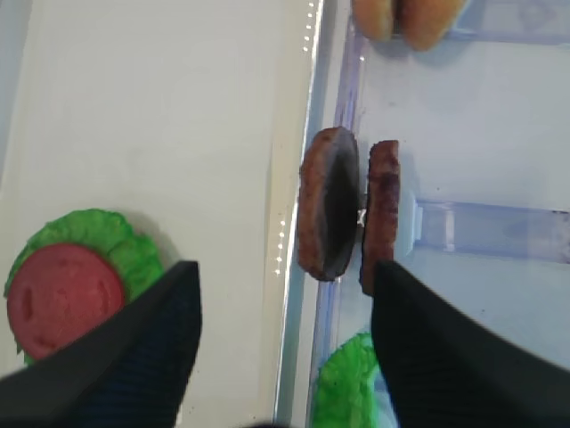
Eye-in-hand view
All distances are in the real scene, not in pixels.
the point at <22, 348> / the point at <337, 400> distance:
220 millimeters
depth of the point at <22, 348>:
306 millimeters
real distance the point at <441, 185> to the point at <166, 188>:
200 millimeters
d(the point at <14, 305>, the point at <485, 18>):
386 millimeters
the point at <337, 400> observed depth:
269 millimeters
